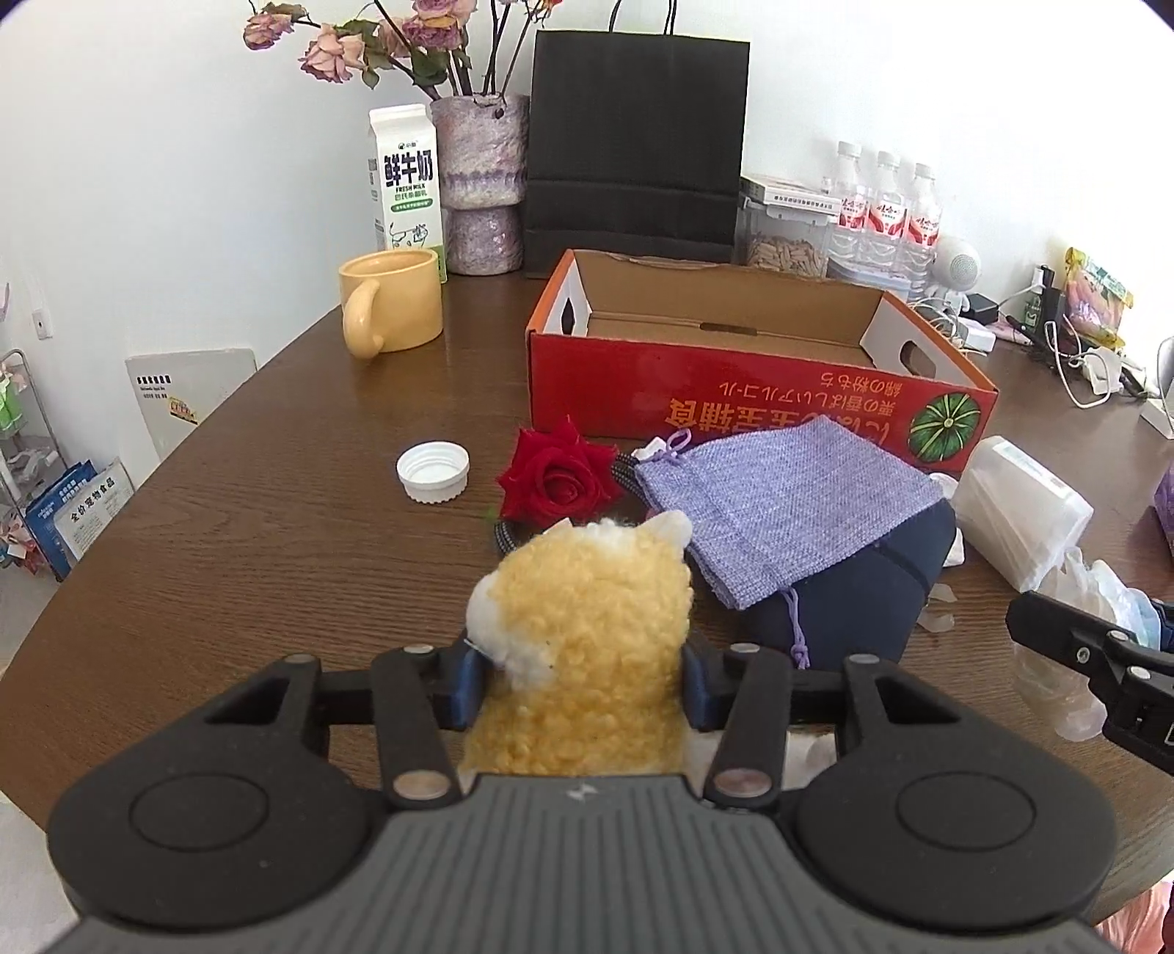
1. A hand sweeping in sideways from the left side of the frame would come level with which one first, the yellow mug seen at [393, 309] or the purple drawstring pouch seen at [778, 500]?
The yellow mug.
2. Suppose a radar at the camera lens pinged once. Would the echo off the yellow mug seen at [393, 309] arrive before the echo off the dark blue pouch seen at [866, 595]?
No.
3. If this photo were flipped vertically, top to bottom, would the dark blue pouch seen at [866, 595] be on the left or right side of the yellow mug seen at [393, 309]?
Right.
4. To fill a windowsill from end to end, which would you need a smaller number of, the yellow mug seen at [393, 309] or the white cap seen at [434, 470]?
The yellow mug.
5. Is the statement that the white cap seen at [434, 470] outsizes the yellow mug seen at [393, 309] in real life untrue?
Yes.
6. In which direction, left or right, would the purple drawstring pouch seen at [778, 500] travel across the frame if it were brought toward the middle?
Left.
